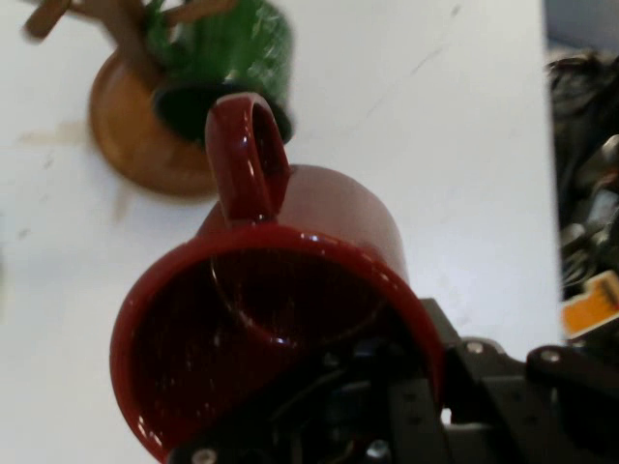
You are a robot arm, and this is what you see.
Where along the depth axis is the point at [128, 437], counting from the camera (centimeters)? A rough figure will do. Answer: Roughly 43 centimeters
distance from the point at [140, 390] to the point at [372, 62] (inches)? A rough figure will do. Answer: Roughly 15 inches
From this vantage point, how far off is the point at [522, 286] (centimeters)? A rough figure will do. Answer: Roughly 42 centimeters
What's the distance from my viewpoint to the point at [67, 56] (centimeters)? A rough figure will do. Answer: Roughly 50 centimeters
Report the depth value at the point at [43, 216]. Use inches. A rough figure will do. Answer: Roughly 18 inches
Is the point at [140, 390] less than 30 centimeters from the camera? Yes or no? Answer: Yes
